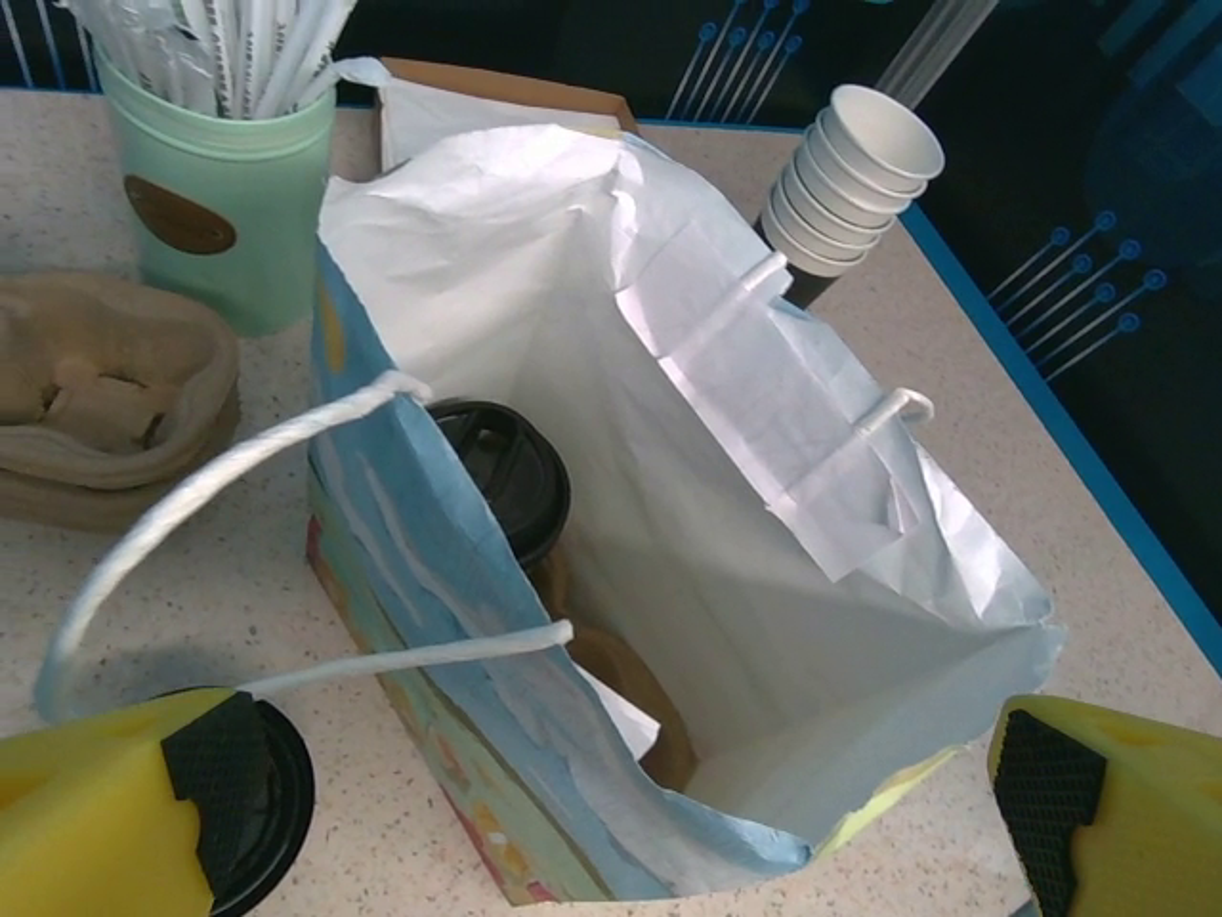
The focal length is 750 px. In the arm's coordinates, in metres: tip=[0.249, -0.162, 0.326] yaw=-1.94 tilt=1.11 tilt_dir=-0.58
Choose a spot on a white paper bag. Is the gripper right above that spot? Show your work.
White paper bag: pixel (764, 575)
Spot straight below the gripper: (358, 886)
Offset right in the image ≈ 0.117 m
Offset up in the image ≈ 0.100 m
Image right, in the arm's axes = (cos(yaw), sin(yaw)) = (cos(-1.94), sin(-1.94)) = (-0.361, -0.933)
Image up, in the arm's axes = (-sin(yaw), cos(yaw)) = (0.933, -0.361)
Move = offset right × image right + offset up × image up = 0.117 × (-0.361, -0.933) + 0.100 × (0.933, -0.361) = (0.051, -0.145) m
Target = tip + move = (0.249, -0.162) + (0.051, -0.145) = (0.300, -0.307) m
Length of the move = √(0.051² + (-0.145)²) = 0.154 m
Lined up (within 0.02 m)? 0.154 ≥ 0.02, so no
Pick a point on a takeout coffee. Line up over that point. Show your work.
Takeout coffee: pixel (501, 480)
Spot straight below the gripper: (358, 886)
Offset right in the image ≈ 0.019 m
Offset up in the image ≈ 0.148 m
Image right, in the arm's axes = (cos(yaw), sin(yaw)) = (cos(-1.94), sin(-1.94)) = (-0.361, -0.933)
Image up, in the arm's axes = (-sin(yaw), cos(yaw)) = (0.933, -0.361)
Move = offset right × image right + offset up × image up = 0.019 × (-0.361, -0.933) + 0.148 × (0.933, -0.361) = (0.131, -0.071) m
Target = tip + move = (0.249, -0.162) + (0.131, -0.071) = (0.380, -0.233) m
Length of the move = √(0.131² + (-0.071)²) = 0.149 m
Lined up already (within 0.02 m)? 0.149 ≥ 0.02, so no
